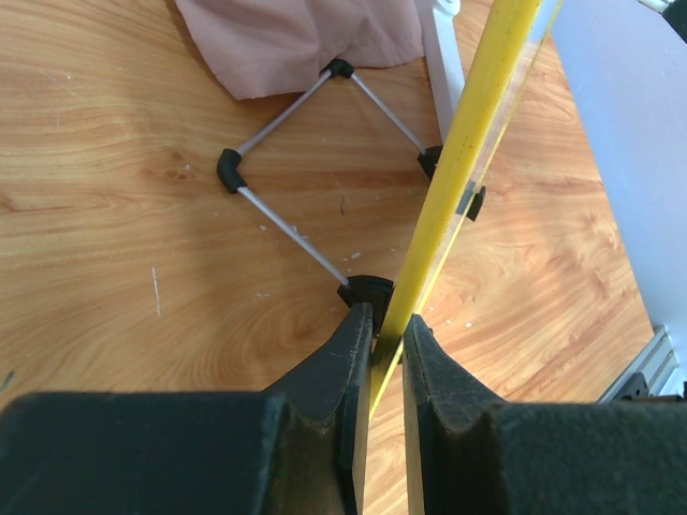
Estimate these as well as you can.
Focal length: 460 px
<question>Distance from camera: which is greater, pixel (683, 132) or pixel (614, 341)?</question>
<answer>pixel (683, 132)</answer>
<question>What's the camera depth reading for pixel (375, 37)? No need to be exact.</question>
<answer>387 mm</answer>
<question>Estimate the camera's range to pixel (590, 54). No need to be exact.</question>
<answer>753 mm</answer>
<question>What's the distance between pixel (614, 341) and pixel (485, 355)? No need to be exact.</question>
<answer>304 mm</answer>
